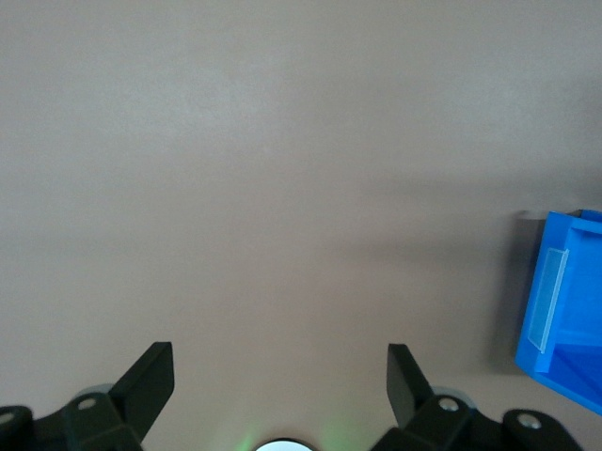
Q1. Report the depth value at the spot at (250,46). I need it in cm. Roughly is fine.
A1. Looks like 51 centimeters.

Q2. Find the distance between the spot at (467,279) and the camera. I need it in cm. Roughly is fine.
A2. Around 57 centimeters.

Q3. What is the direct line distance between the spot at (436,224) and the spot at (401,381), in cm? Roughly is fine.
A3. It's about 46 centimeters.

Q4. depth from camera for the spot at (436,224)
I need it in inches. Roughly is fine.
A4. I'd estimate 22 inches.

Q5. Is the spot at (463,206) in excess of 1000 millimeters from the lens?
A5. nope

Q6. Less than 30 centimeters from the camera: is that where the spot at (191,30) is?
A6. nope

